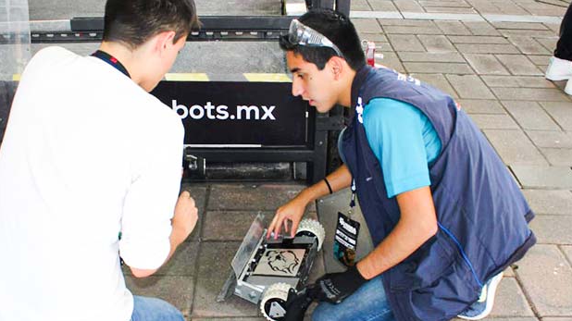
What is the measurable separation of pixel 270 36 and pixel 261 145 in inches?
26.3

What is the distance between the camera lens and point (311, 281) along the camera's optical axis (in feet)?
11.1

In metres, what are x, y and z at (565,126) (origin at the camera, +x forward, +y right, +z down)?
(5.11, 2.01, -0.24)

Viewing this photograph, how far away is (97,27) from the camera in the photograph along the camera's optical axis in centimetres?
368

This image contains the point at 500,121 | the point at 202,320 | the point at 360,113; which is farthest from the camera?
the point at 500,121

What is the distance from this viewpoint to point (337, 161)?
428 centimetres

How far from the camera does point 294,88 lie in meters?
2.66

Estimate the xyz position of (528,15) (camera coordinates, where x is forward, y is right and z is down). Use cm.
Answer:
(783, 265, -159)

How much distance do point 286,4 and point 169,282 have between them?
79.4 inches

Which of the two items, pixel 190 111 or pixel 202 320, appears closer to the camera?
pixel 202 320

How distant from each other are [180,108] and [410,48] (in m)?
3.27

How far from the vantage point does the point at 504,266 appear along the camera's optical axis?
2.68m

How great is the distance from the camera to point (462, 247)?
2.60m

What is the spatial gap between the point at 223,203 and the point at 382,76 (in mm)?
1742

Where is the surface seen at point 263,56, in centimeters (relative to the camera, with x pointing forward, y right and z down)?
(410, -13, -60)

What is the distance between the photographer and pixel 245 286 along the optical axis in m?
3.11

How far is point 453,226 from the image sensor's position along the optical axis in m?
2.58

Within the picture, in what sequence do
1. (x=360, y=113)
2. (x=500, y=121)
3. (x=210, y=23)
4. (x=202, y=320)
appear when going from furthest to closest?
(x=500, y=121)
(x=210, y=23)
(x=202, y=320)
(x=360, y=113)

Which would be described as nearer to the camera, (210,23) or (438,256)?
(438,256)

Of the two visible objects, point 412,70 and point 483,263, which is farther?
point 412,70

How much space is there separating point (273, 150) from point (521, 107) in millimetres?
2321

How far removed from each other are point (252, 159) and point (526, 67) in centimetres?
325

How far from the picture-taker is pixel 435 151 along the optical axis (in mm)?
2517
